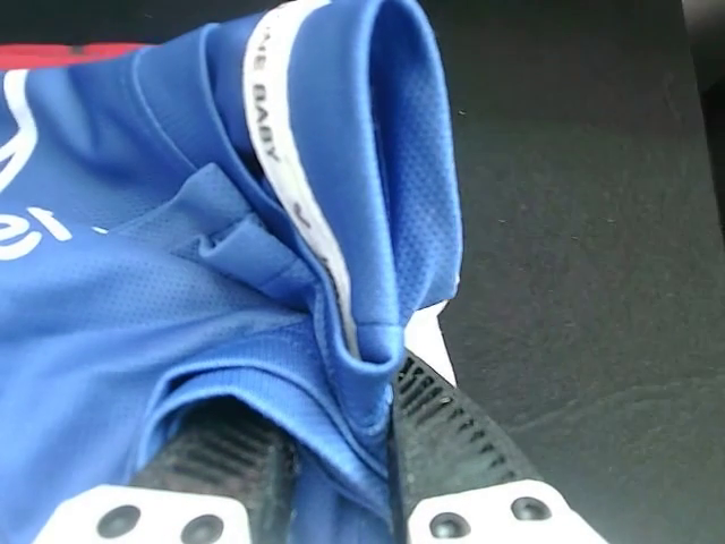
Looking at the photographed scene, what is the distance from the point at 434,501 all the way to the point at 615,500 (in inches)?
8.66

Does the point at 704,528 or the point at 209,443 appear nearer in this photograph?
the point at 209,443

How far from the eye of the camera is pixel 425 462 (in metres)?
0.09

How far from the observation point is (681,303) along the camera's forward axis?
0.28 m

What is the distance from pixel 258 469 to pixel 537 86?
24.0cm

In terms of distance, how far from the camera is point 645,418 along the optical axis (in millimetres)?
262

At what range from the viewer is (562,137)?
0.26 m

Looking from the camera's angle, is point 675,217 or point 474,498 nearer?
point 474,498

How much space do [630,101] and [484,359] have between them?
171 millimetres

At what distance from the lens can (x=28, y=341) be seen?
4.94 inches

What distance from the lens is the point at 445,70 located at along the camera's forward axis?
0.24 metres

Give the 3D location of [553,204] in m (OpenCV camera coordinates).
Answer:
(0.097, -0.030, 0.256)

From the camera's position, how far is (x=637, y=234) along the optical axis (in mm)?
274

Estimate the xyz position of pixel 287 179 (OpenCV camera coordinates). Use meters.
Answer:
(-0.015, -0.018, 0.107)

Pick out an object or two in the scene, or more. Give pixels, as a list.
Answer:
- blue shirt (169,261)

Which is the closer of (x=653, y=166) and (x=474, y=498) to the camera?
(x=474, y=498)

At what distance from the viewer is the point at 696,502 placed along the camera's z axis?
268mm
